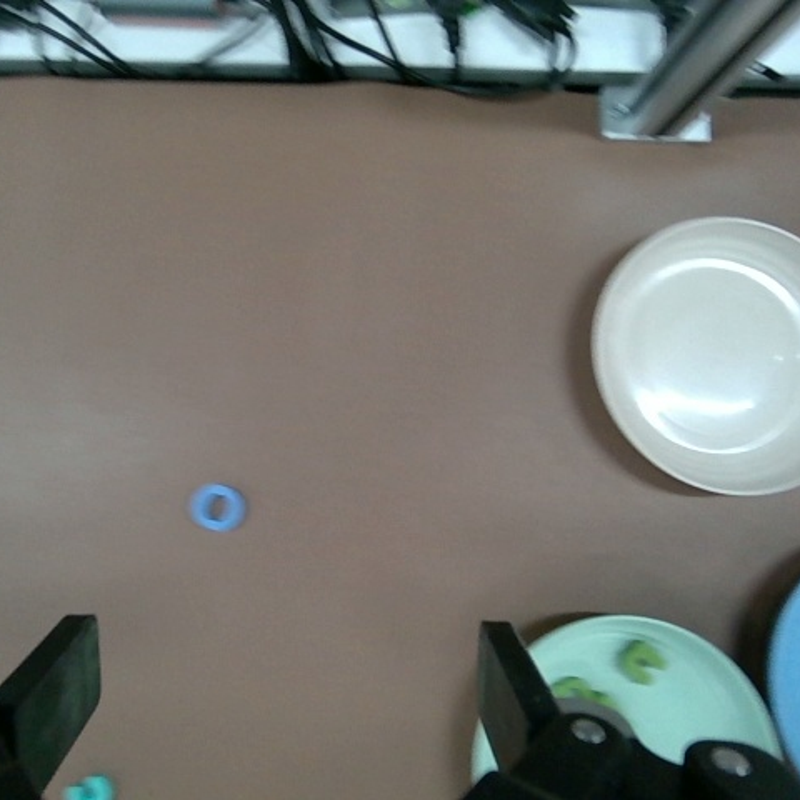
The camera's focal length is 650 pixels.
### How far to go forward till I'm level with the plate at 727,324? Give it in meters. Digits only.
0.318

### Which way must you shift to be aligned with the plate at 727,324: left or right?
right

